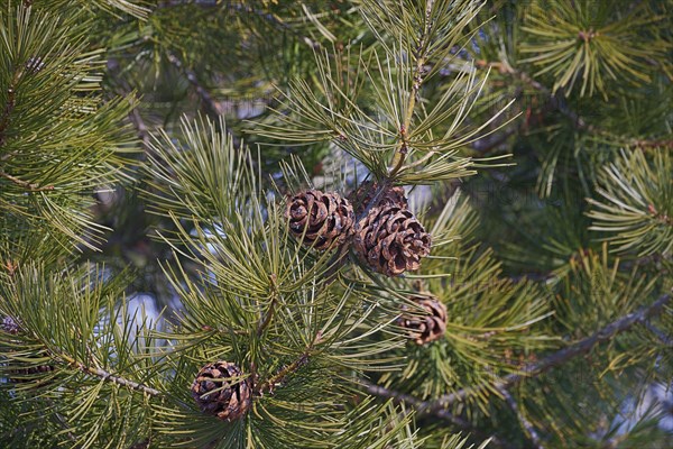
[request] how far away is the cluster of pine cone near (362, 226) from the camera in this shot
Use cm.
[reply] 87.2 cm or so.
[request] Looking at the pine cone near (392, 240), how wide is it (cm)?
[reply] 4.9 cm wide.
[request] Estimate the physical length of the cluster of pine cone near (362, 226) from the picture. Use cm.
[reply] About 9.7 cm.
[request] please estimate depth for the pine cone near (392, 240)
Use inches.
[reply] Around 33.6 in.
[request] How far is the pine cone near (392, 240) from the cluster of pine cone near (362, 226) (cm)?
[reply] It comes to 2.8 cm.
